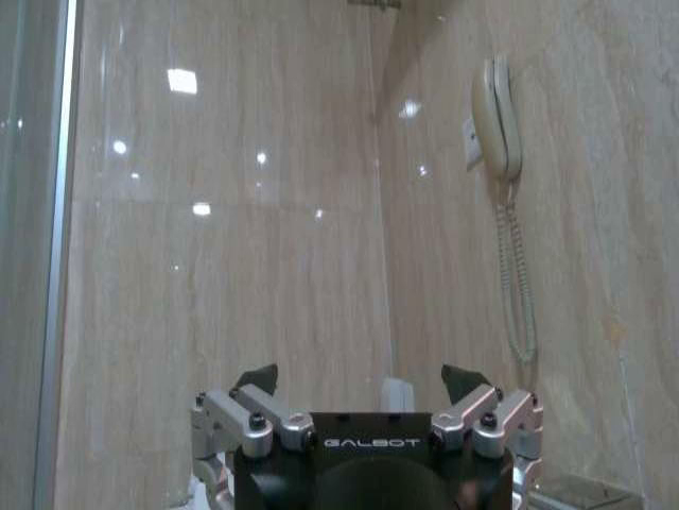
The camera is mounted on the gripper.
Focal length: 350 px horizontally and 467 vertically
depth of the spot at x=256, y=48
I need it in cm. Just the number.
134.5
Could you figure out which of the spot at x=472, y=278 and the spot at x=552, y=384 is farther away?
spot at x=472, y=278
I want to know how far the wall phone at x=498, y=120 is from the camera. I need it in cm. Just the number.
74.4
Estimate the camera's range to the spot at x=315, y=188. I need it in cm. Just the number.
133.6
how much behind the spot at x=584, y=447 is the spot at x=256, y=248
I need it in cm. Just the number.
62.5
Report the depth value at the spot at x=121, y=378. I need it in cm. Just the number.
102.8
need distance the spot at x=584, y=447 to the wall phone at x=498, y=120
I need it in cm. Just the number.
50.4
